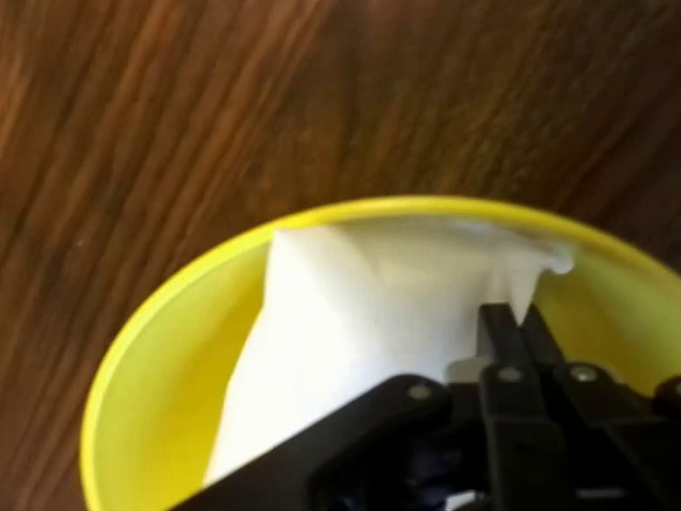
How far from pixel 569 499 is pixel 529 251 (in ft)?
0.307

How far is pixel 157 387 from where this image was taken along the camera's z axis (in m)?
0.175

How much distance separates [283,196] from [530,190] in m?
0.075

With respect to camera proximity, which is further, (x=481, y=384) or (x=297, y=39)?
(x=297, y=39)

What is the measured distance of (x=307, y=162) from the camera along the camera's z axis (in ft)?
0.640

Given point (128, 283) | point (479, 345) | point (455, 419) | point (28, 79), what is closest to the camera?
point (455, 419)

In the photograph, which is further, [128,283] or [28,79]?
[128,283]

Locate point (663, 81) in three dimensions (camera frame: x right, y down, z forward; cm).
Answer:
(8.7, -4.7, 17.0)

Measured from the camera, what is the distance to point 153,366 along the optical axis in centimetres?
16.7

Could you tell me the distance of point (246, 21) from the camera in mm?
181

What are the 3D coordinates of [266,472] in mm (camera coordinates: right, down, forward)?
(-11, 33, 97)

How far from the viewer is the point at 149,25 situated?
0.608 feet

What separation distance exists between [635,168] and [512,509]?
13.3cm

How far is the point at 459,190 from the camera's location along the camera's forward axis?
19.2 cm

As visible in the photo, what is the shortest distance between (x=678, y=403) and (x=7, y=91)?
0.196 metres

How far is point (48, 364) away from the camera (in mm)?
242

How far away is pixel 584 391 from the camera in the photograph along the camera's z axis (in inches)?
4.64

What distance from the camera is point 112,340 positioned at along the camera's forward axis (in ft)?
0.765

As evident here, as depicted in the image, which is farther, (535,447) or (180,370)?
(180,370)

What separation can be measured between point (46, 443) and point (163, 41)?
0.166 metres

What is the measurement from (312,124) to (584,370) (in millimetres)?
105

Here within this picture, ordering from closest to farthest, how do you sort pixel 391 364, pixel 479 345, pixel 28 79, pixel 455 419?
pixel 455 419 → pixel 479 345 → pixel 391 364 → pixel 28 79

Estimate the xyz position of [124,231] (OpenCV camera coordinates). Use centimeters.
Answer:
(-6.9, -0.8, 21.4)
